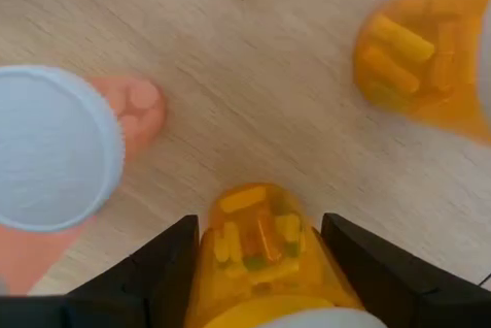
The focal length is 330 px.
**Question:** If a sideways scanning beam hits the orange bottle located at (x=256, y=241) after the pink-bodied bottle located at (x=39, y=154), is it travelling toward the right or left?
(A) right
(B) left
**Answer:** A

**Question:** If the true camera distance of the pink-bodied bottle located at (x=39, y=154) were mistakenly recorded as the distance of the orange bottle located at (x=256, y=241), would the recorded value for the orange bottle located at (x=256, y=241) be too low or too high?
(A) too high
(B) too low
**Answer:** B

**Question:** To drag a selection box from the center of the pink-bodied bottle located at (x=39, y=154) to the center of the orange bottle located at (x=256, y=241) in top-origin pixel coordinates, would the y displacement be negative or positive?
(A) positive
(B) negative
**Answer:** A

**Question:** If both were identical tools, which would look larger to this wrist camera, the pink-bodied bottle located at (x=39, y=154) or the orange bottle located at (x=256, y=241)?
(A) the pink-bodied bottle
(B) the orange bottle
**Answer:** A

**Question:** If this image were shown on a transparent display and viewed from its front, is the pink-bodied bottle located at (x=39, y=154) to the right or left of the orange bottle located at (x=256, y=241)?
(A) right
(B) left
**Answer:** B

